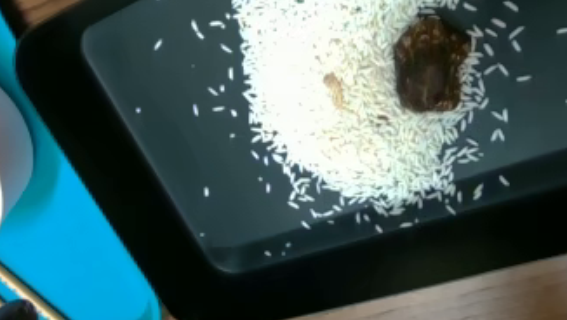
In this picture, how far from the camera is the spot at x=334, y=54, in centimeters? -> About 26.5 cm from the camera.
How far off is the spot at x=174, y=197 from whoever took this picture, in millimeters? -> About 334 mm from the camera.
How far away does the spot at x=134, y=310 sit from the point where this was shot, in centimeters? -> 38.6 cm.
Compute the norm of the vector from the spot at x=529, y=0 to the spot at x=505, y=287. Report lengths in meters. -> roughly 0.158 m
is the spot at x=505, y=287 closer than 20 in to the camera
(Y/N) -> Y
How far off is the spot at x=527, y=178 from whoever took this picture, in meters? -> About 0.272 m.
